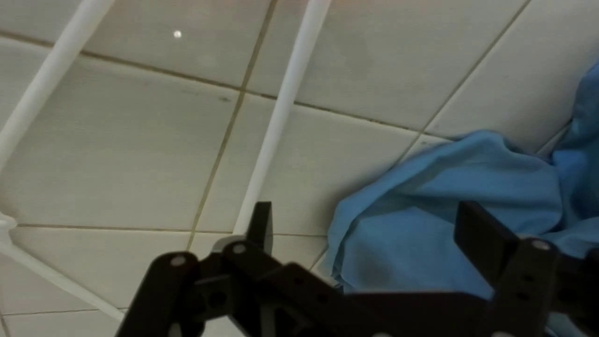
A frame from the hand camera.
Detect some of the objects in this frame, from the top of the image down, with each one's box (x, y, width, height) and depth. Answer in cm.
1. white drying rack: [0, 0, 331, 320], 11.7 cm
2. blue cloth: [328, 66, 271, 232], 22.1 cm

